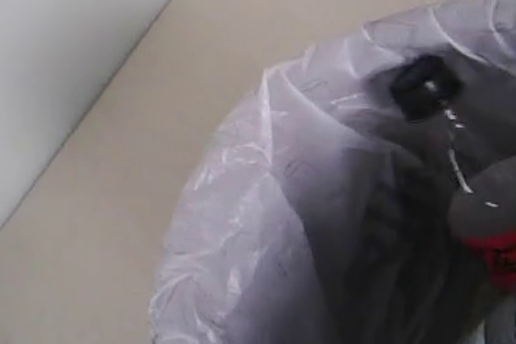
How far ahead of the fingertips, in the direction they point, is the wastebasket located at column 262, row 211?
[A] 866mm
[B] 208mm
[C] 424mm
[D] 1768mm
[B] 208mm
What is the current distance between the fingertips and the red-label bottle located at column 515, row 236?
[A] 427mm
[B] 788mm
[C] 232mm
[C] 232mm
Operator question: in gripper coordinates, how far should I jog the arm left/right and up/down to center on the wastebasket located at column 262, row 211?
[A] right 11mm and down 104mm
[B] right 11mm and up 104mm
[A] right 11mm and down 104mm
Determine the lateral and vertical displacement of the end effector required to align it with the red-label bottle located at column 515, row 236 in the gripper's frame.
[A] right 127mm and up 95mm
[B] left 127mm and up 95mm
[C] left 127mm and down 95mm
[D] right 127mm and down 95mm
[D] right 127mm and down 95mm
